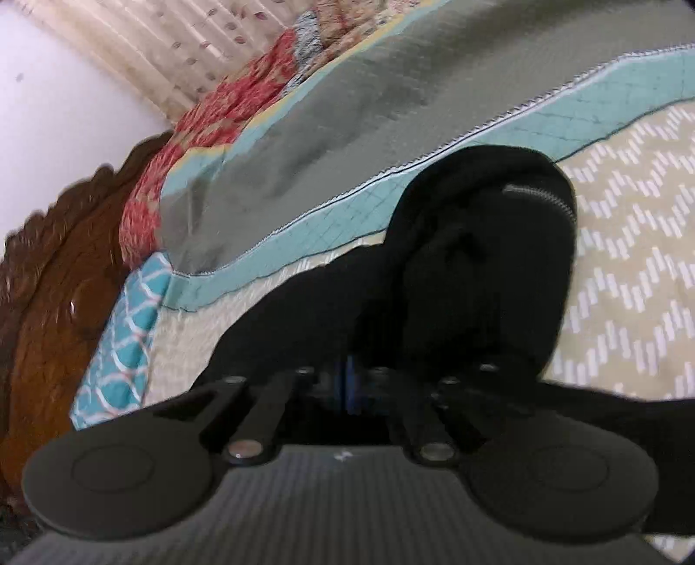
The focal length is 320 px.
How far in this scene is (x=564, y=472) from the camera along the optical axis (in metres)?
0.041

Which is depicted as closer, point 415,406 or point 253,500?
point 253,500

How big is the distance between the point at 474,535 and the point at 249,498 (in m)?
0.035

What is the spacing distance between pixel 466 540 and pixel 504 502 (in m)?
0.010

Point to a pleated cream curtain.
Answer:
(173, 39)

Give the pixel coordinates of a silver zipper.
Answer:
(537, 193)

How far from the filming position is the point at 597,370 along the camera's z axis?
139 mm

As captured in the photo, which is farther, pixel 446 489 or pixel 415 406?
pixel 415 406

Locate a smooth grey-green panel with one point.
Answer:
(347,130)

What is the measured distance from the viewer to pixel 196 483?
43 millimetres

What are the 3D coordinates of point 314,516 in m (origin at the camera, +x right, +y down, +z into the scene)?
(-0.005, 0.036, 0.039)

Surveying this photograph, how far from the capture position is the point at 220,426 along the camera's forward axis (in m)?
0.065

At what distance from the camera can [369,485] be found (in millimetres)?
47

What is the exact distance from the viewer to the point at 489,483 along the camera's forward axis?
44 mm

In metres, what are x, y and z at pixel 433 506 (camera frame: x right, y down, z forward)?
(0.014, 0.036, 0.040)

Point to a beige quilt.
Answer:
(629, 260)

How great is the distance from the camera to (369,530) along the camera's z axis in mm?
37

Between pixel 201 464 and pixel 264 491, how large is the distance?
1.4 cm

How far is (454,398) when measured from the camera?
7.6 centimetres

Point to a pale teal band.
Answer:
[542,126]

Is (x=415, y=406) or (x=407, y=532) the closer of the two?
(x=407, y=532)

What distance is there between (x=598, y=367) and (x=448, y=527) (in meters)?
0.166

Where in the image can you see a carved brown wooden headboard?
[57, 283]
